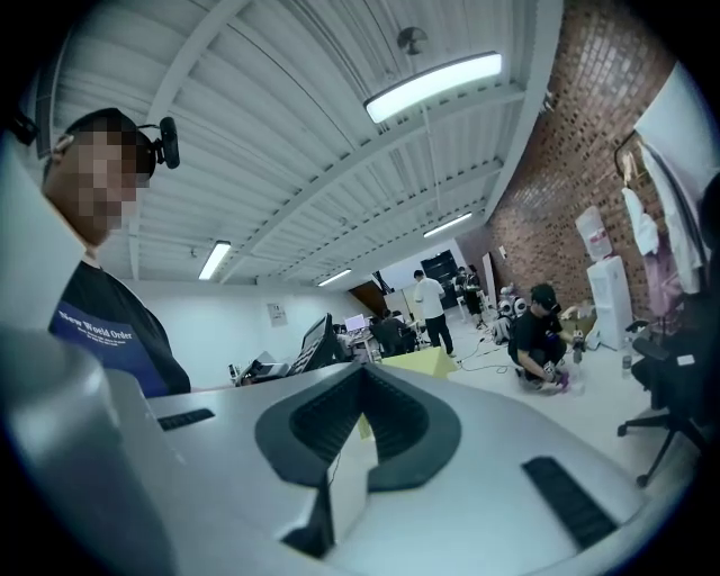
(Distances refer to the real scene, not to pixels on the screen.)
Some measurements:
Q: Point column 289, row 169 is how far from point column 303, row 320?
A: 3.92 meters
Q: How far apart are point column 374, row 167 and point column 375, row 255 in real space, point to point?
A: 2.96 meters
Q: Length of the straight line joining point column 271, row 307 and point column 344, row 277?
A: 2.31 meters
